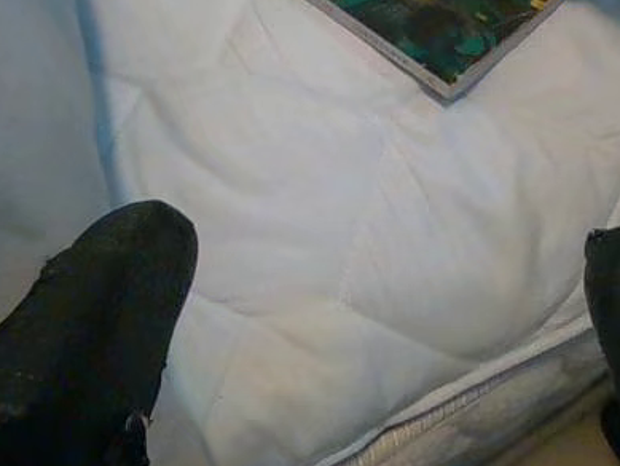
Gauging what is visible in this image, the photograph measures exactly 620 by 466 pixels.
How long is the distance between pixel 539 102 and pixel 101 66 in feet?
0.741

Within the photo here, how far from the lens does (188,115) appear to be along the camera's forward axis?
321 mm

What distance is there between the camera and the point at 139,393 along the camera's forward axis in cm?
8.2

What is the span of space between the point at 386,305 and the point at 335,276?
2.6 cm

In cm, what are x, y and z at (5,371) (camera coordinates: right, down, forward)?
(-2.9, 1.3, 6.4)

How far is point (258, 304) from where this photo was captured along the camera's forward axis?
0.284m

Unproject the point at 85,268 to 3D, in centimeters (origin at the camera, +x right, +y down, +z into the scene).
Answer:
(-2.7, 0.4, 7.8)

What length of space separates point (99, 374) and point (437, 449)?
12.64 inches

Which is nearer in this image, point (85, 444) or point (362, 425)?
point (85, 444)

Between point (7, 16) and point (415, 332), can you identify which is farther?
point (415, 332)

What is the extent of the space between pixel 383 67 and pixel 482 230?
0.095 metres

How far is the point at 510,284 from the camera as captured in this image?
0.302 m

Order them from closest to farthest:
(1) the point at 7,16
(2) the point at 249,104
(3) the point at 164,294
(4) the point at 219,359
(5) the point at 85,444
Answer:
(5) the point at 85,444 → (3) the point at 164,294 → (1) the point at 7,16 → (4) the point at 219,359 → (2) the point at 249,104

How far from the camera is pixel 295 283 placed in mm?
288

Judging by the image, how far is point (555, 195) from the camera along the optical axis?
304mm

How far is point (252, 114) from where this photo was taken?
318mm

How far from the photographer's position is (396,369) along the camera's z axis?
29.5 centimetres

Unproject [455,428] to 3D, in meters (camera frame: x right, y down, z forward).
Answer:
(0.078, 0.105, 0.354)

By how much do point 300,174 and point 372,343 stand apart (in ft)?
0.273

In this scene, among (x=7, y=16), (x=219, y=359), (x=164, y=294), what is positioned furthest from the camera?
(x=219, y=359)

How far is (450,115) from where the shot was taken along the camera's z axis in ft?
1.016

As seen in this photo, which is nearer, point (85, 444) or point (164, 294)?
point (85, 444)

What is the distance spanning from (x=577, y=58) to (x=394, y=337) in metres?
0.168
